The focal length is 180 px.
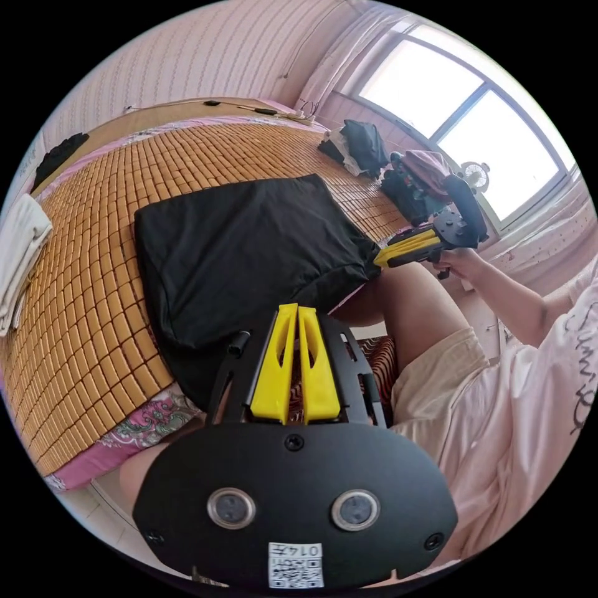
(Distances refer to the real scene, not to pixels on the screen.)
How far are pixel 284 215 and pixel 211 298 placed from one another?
8.80 inches

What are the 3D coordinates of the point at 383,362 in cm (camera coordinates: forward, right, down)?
(29.6, 15.4, 10.8)

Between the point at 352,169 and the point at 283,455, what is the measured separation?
2.745 ft

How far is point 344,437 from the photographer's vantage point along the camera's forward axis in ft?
0.15

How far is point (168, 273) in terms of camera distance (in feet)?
0.67

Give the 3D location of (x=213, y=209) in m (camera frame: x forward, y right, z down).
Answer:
(0.270, -0.160, -0.174)

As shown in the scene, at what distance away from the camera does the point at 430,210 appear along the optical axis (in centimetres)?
55.4

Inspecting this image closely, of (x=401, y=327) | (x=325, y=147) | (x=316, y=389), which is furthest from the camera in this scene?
(x=325, y=147)

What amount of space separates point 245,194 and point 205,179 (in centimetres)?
12.3

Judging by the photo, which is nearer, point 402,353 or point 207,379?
point 207,379

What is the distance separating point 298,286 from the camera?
0.928 ft

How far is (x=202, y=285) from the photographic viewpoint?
0.729ft

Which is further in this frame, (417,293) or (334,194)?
(334,194)

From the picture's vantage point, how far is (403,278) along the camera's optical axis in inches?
15.03

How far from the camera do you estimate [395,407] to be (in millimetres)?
252

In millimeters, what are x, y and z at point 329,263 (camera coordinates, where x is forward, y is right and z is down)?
(328, 56, -78)

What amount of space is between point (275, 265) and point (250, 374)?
9.03 inches

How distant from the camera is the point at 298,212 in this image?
1.150ft

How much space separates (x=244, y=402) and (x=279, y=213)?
351mm

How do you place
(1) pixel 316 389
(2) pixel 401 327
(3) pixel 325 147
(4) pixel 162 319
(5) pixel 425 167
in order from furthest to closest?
(3) pixel 325 147, (5) pixel 425 167, (2) pixel 401 327, (4) pixel 162 319, (1) pixel 316 389

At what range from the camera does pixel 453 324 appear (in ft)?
0.91

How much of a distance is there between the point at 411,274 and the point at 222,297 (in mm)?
411

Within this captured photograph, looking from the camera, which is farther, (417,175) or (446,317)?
(417,175)
